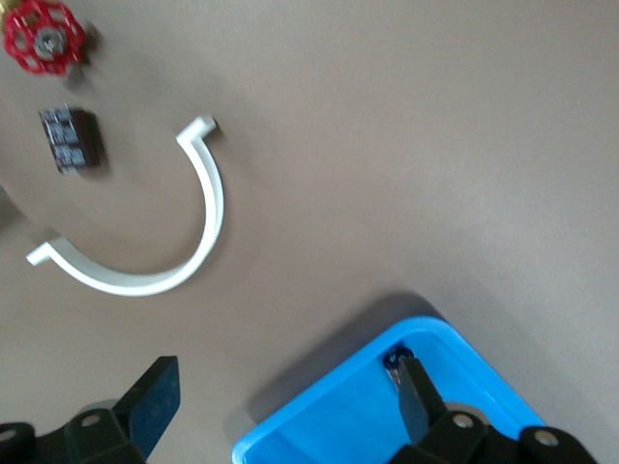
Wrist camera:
- fingers-to-red handwheel vertical offset, tool frame: up by 0.187 meters
- L/R offset from the gripper to the red handwheel: left by 0.168 meters
- remaining stroke from the gripper tips to the red handwheel: 0.099 meters
